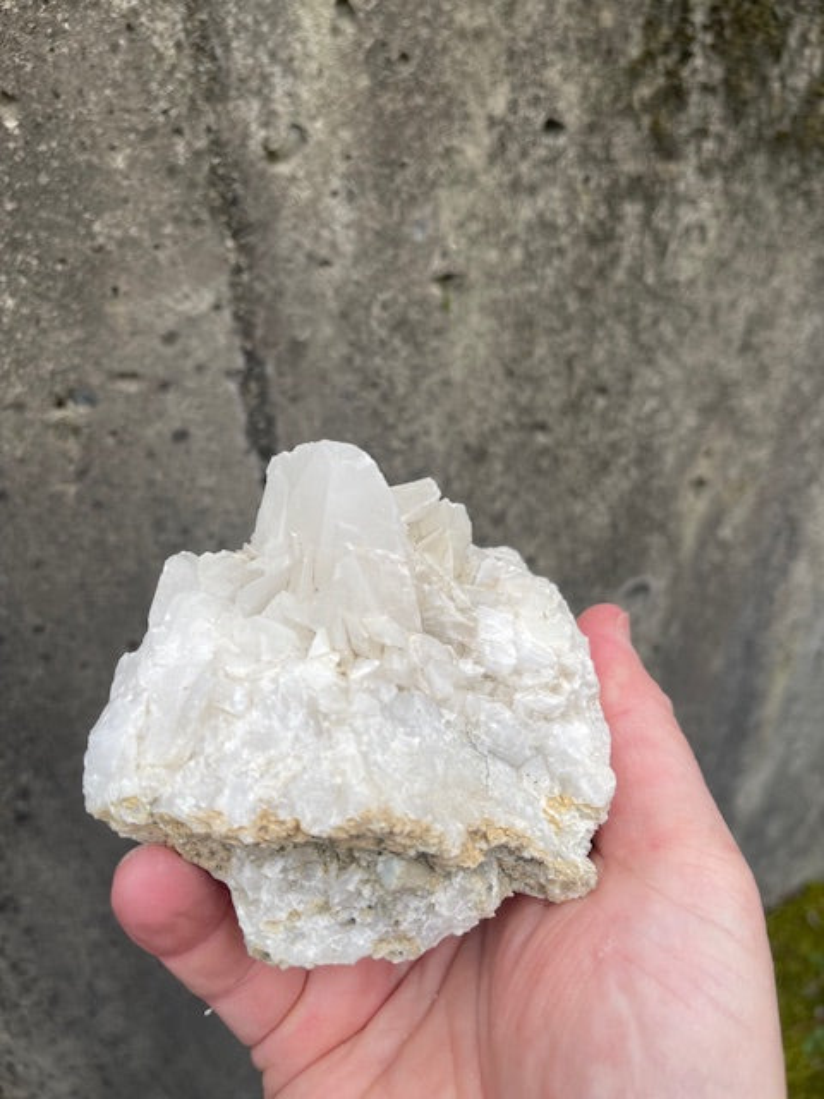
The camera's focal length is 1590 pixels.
**Set the gripper width for the mineral specimen: how wide is it?
A: 6.5 cm
B: 9.5 cm
C: 3.1 cm
D: 4.5 cm**
B

